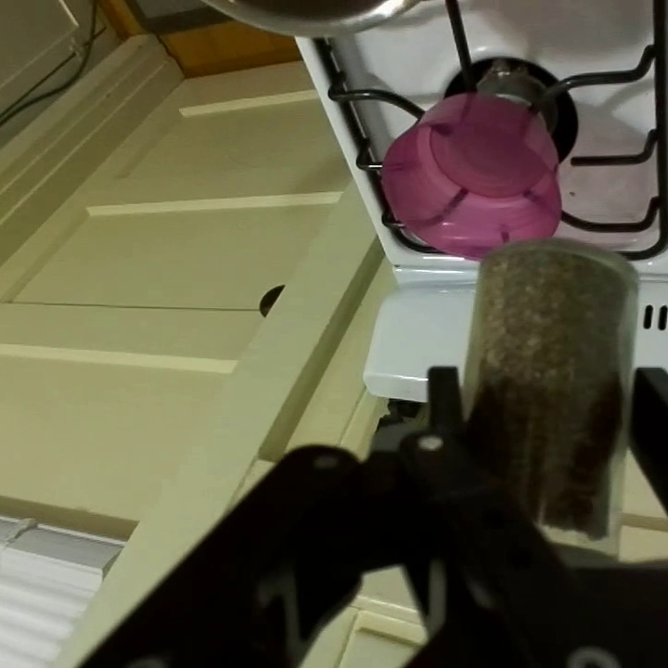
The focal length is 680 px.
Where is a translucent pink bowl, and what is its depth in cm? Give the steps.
Position in the image: (470, 165)
Edges: (388, 201), (555, 149)
Size in pixels = sqrt((555 - 388)^2 + (201 - 149)^2) = 175 px
Physical size ≈ 11.8 cm
Depth = focal length * physical size / size in pixels = 680 * 11.8 / 175 = 45.9 cm
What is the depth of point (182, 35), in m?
1.753
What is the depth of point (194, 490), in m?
0.639
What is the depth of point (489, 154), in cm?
46.6
